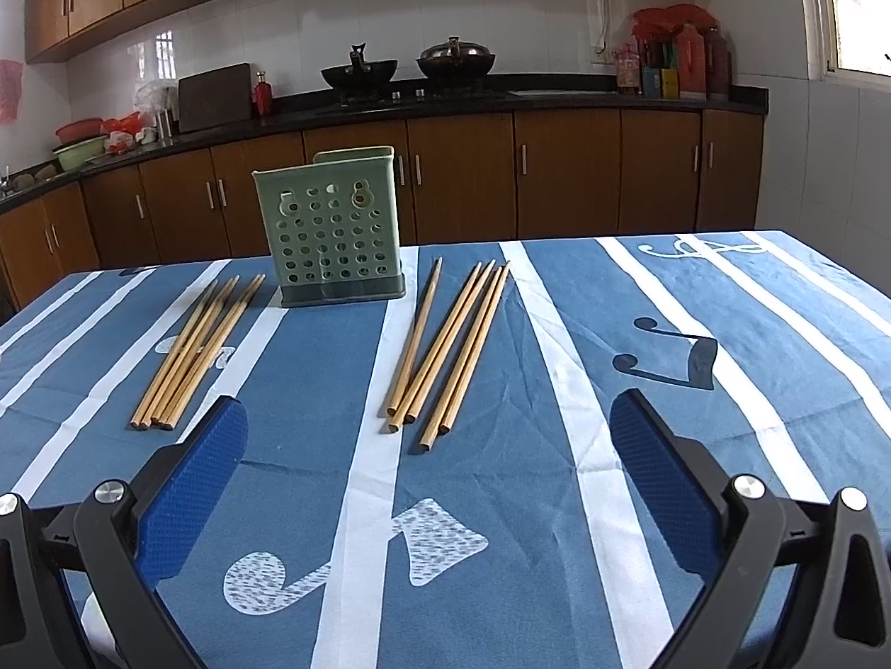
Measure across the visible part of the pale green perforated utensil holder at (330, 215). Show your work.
Actual size ≈ 12.6 cm
Opposite edges: (266, 232), (397, 221)
Size in the image = √((397 − 266)² + (232 − 221)²) = 131 px
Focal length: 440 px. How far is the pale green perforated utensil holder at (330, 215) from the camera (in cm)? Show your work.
Distance = focal length × actual size / size in the image = 440 × 12.6 / 131 = 42.3 cm
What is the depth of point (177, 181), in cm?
150.3
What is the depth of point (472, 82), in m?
1.63
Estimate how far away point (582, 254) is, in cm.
50.6
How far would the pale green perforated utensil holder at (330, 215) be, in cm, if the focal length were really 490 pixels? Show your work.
Distance = focal length × actual size / size in the image = 490 × 12.6 / 131 = 47.1 cm
